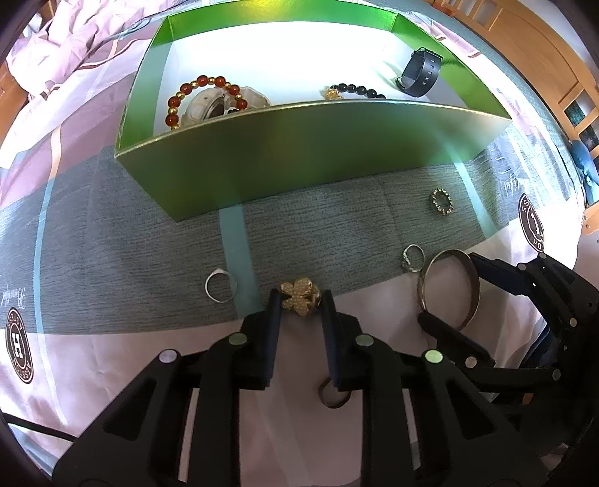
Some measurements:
Find the depth of the black watch at (x=420, y=73). Roughly is fine.
Answer:
150 millimetres
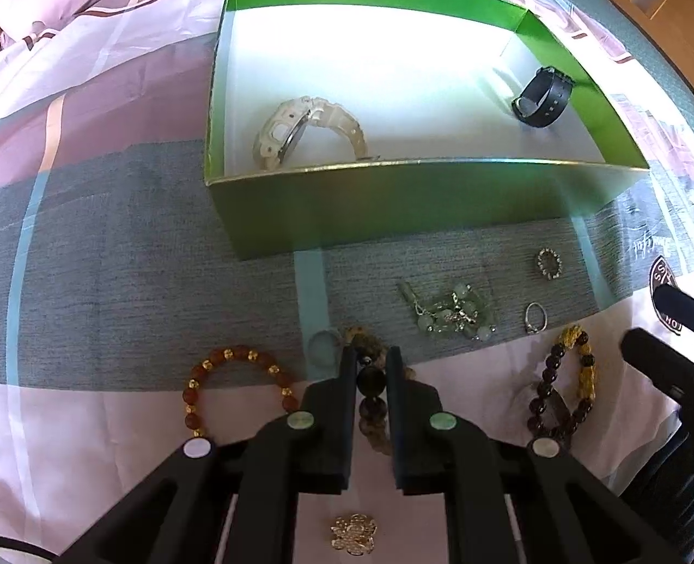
Find the depth of the patchwork bedsheet at (x=113, y=230). Roughly is fine.
Answer:
164 millimetres
